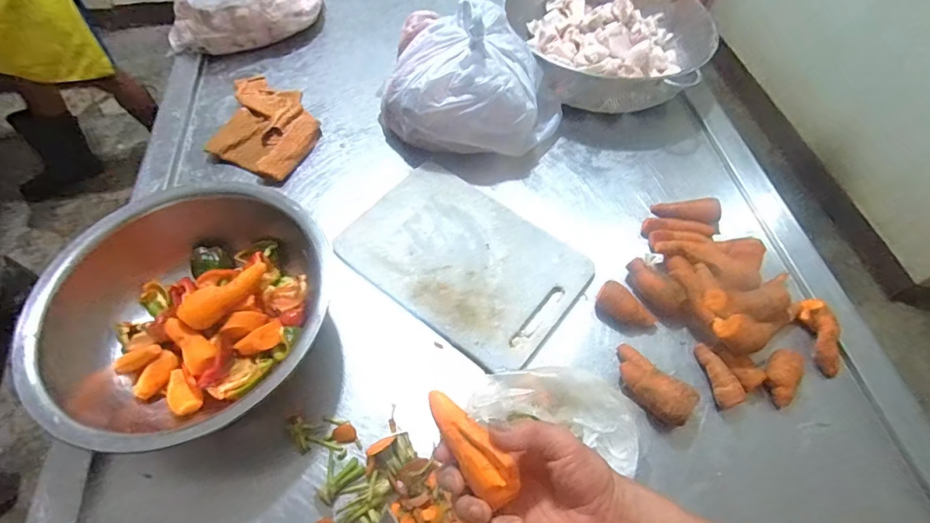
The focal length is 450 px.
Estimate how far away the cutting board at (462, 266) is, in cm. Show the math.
Edge pixels: (379, 198), (555, 330)
Actual size ~ 33.9 cm
Size in pixels = sqrt((555 - 379)**2 + (330 - 198)**2) = 220 px
Distance from the camera = focal length * actual size / size in pixels = 450 * 33.9 / 220 = 69.3 cm
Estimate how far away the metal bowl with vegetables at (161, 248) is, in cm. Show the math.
Edge pixels: (18, 319), (324, 317)
Actual size ~ 39.2 cm
Size in pixels = sqrt((324 - 18)**2 + (319 - 317)**2) = 306 px
Distance from the camera = focal length * actual size / size in pixels = 450 * 39.2 / 306 = 57.6 cm
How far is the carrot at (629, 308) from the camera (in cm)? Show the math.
Edge pixels: (603, 284), (649, 330)
Actual size ~ 9.4 cm
Size in pixels = sqrt((649 - 603)**2 + (330 - 284)**2) = 65 px
Distance from the camera = focal length * actual size / size in pixels = 450 * 9.4 / 65 = 65.1 cm
